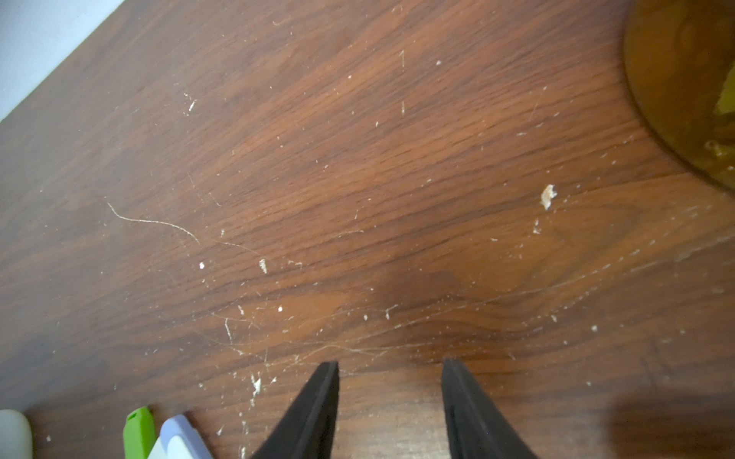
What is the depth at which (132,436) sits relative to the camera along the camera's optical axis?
178 mm

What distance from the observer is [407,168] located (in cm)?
14.5

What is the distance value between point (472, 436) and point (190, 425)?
191 millimetres

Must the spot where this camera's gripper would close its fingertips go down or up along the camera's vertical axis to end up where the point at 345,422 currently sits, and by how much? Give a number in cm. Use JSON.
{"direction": "down", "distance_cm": 4.2}

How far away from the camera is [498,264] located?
120 millimetres

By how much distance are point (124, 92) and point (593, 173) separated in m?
0.427

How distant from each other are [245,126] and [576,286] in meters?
0.230

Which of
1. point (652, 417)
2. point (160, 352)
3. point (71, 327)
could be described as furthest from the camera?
point (71, 327)

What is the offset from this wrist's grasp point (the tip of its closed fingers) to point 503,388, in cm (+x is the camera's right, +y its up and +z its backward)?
(4.9, -1.3, -1.7)

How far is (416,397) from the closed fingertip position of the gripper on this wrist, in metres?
0.040

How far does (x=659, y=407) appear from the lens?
0.094m

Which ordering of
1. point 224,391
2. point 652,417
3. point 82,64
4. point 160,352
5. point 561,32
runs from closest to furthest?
point 652,417 < point 561,32 < point 224,391 < point 160,352 < point 82,64

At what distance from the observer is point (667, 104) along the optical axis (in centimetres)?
10.5

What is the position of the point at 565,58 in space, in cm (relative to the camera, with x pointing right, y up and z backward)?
(9.2, 7.9, -12.5)

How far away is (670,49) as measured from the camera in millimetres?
107

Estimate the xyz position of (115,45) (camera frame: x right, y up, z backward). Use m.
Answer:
(-0.317, 0.208, -0.310)

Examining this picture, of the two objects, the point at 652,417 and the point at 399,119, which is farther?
the point at 399,119

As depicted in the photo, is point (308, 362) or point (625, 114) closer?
point (625, 114)

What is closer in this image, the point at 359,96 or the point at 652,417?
the point at 652,417

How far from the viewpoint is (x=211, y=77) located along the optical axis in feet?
0.750

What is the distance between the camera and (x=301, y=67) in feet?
0.621

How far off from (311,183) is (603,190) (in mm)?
152

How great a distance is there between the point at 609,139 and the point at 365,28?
15.4 centimetres

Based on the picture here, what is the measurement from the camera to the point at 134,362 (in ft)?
0.659

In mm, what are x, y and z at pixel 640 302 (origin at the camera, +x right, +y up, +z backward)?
(103, -26, -100)

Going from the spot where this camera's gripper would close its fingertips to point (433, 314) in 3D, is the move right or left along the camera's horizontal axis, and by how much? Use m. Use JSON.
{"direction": "right", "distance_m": 0.023}

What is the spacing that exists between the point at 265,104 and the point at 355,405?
20.1 cm
